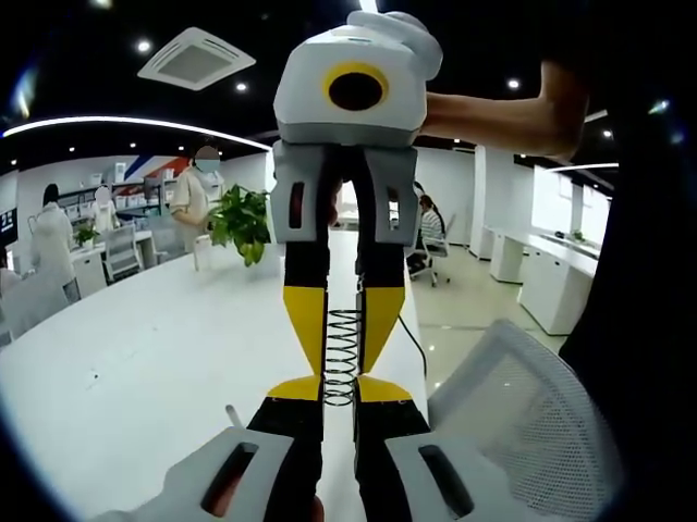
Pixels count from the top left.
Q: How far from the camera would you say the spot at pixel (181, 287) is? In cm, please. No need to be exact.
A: 68 cm.
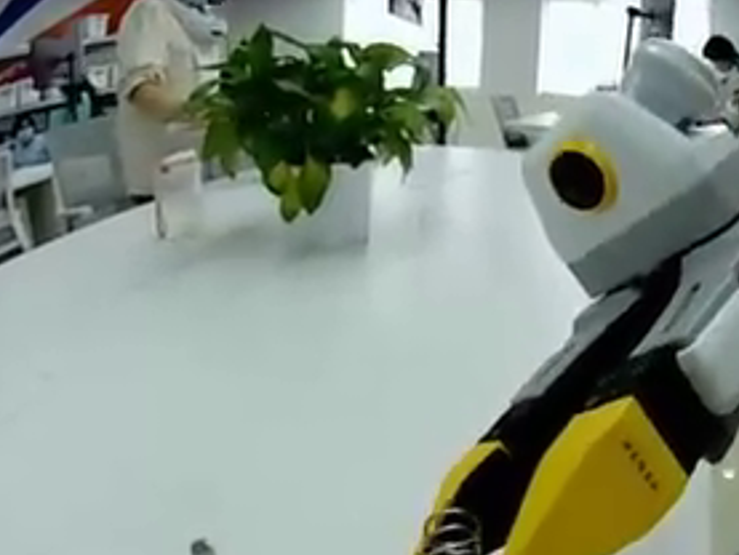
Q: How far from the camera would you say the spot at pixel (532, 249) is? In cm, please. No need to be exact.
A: 81 cm.
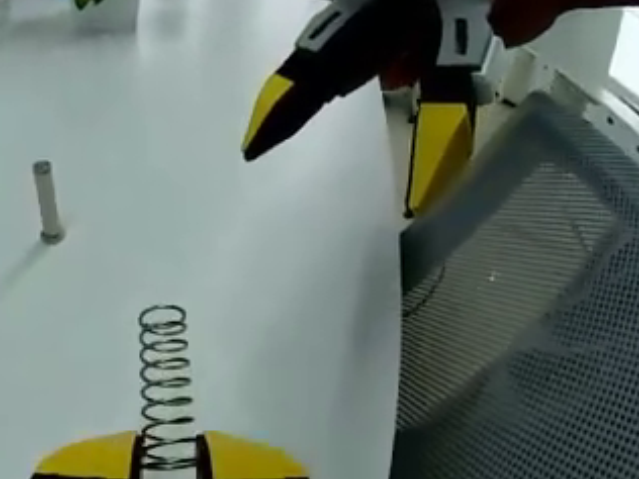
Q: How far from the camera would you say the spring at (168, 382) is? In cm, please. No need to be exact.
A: 20 cm.
